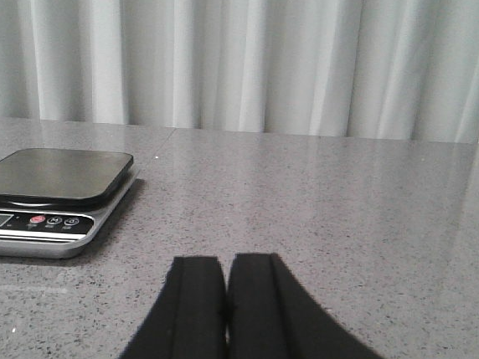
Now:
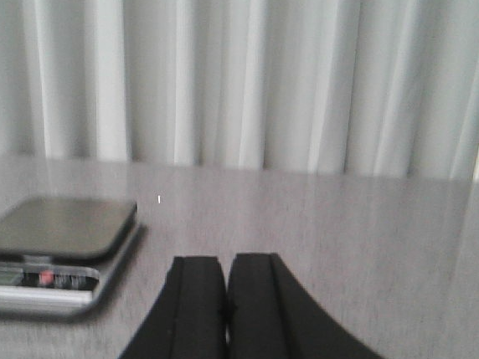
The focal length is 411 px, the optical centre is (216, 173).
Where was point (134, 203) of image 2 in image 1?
[130, 157]
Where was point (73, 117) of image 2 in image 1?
[68, 78]
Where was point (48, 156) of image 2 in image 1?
[42, 118]
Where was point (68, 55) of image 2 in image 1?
[61, 12]
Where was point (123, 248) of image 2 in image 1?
[118, 196]
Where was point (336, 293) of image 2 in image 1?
[339, 239]
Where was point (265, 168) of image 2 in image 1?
[265, 131]
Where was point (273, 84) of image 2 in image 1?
[275, 42]
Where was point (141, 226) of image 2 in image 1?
[138, 179]
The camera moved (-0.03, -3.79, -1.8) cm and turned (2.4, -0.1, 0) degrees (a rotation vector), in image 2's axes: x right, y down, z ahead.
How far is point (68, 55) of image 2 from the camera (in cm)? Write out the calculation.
Same point in image 1: (61, 12)
Lens distortion: small
Without the rotation = (61, 12) rotated by (-2.4, 0.1, 0) degrees = (64, 32)
Disparity in y = 32 - 55 = -23 px
Pixels from centre = 32 - 173 = -141 px
Depth = (focal length * move down - pixels from centre * move ahead) / disparity = (411 * (-3.79) - (-141) * (-1.8)) / (-23) = (-1557.69 - 253.8) / (-23) = -1811.49 / (-23) = 78.8 cm
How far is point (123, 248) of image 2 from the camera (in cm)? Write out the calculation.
Same point in image 1: (118, 196)
Lens distortion: small
Without the rotation = (118, 196) rotated by (-2.4, 0.1, 0) degrees = (118, 213)
Disparity in y = 213 - 248 = -35 px
Pixels from centre = 213 - 173 = 40 px
Depth = (focal length * move down - pixels from centre * move ahead) / disparity = (411 * (-3.79) - 40 * (-1.8)) / (-35) = (-1557.69 - (-72)) / (-35) = -1485.69 / (-35) = 42.4 cm
